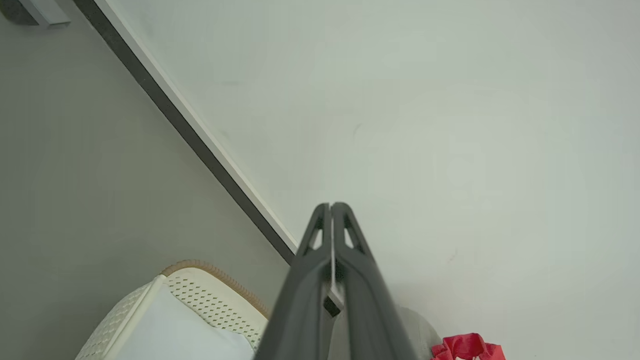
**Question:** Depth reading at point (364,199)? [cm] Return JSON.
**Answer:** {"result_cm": 69.5}

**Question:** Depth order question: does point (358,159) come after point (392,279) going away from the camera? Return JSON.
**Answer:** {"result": false}

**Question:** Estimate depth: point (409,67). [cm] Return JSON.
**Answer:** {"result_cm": 52.9}

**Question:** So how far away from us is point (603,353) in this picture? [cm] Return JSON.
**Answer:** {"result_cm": 81.2}

